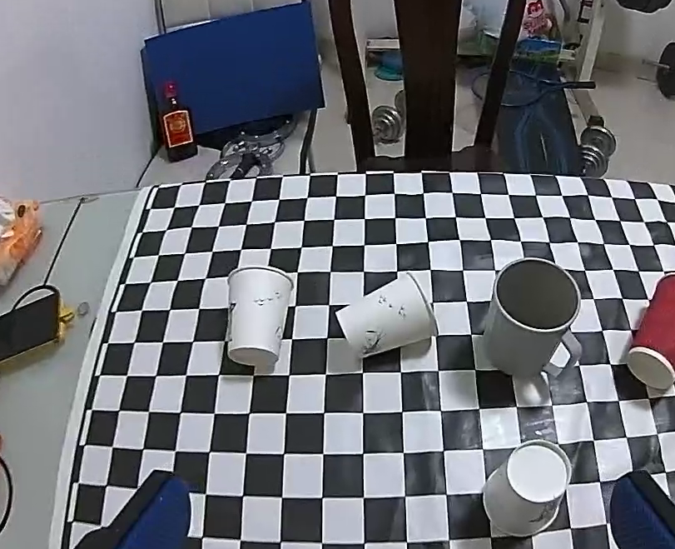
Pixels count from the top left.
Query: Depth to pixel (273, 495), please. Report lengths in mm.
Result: Roughly 461 mm.
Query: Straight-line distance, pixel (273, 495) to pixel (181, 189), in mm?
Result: Looks like 476 mm.
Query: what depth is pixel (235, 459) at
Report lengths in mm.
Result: Close to 488 mm.
